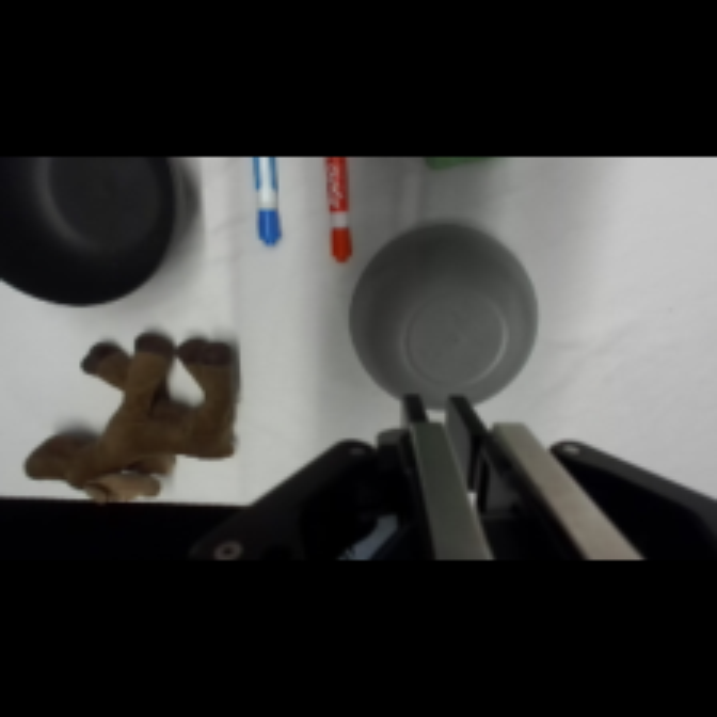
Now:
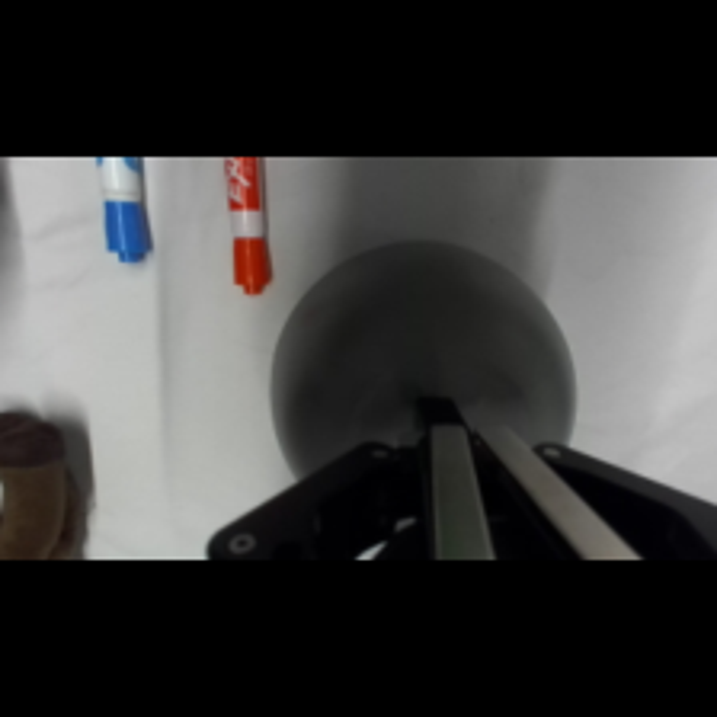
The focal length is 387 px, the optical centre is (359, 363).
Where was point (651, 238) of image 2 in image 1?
[591, 216]
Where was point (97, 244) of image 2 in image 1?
[250, 234]
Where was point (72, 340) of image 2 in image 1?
[231, 294]
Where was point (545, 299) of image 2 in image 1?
[523, 258]
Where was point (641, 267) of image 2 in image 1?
[586, 235]
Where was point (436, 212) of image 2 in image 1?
[453, 206]
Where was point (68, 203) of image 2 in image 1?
[233, 210]
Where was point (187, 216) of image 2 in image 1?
[301, 215]
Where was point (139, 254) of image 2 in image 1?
[276, 239]
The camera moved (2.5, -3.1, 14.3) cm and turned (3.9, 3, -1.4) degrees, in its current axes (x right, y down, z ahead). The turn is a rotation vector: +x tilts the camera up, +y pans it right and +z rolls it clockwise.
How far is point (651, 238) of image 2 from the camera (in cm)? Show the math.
Same point in image 1: (591, 216)
Lens distortion: small
Without the rotation = (591, 216) rotated by (-3.9, -3, 1.4) degrees = (563, 254)
Parallax in x = 563 - 651 = -88 px
Pixels from centre = 563 - 359 = 204 px
Depth = (focal length * move right - pixels from centre * move ahead) / parallax = (387 * 2.5 - 204 * 14.3) / (-88) = (967.5 - 2917.2) / (-88) = -1949.7 / (-88) = 22.2 cm
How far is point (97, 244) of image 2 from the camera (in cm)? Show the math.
Same point in image 1: (250, 234)
Lens distortion: small
Without the rotation = (250, 234) rotated by (-3.9, -3, 1.4) degrees = (233, 258)
Parallax in x = 233 - 97 = 136 px
Pixels from centre = 233 - 359 = -126 px
Depth = (focal length * move right - pixels from centre * move ahead) / parallax = (387 * 2.5 - (-126) * 14.3) / 136 = (967.5 - (-1801.8)) / 136 = 2769.3 / 136 = 20.4 cm
